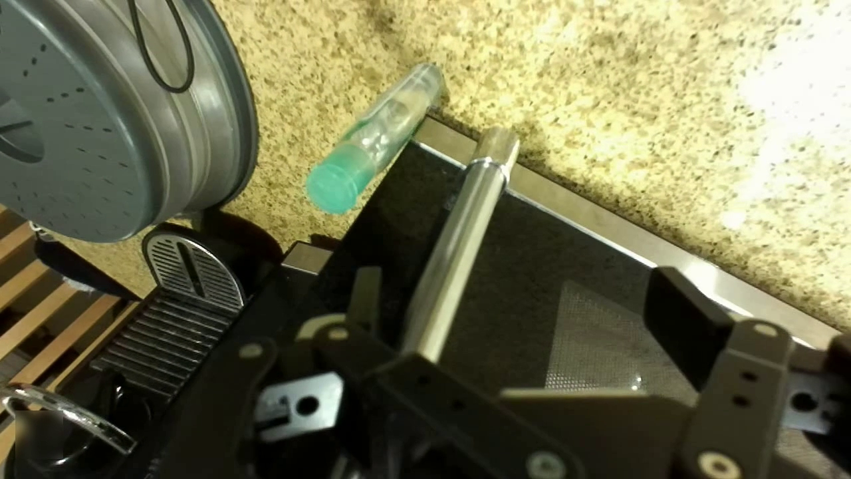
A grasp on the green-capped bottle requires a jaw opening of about 2.4 cm.
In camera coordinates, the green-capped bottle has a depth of 22.0 cm.
